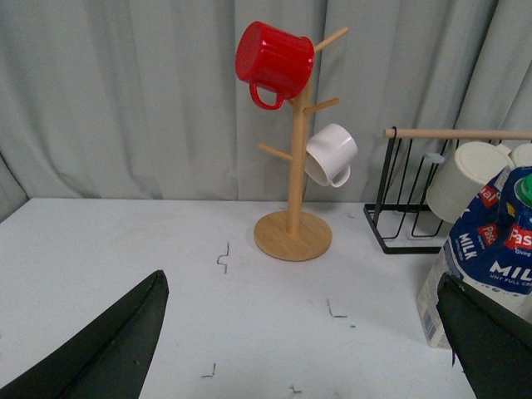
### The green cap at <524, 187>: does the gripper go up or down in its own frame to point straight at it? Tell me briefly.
It's down in the gripper's frame.

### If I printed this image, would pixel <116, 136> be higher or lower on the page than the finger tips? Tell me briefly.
Pixel <116, 136> is higher in the image.

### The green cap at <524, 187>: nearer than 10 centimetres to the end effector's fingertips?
No.

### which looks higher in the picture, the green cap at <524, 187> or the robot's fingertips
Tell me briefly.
In the picture, the green cap at <524, 187> appears higher than the robot's fingertips.

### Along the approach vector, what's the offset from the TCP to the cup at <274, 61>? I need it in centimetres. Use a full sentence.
Measured along the approach axis, the fingertips are short of the cup at <274, 61> by 31.3 centimetres.

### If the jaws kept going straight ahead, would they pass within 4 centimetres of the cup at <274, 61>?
Yes.

